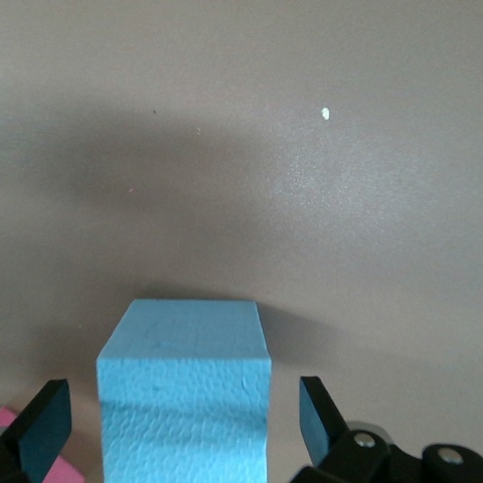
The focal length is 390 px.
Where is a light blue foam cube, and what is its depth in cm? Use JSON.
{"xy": [184, 364], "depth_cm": 12.8}
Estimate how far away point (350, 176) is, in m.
0.174
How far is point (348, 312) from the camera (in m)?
0.186
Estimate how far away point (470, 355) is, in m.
0.188
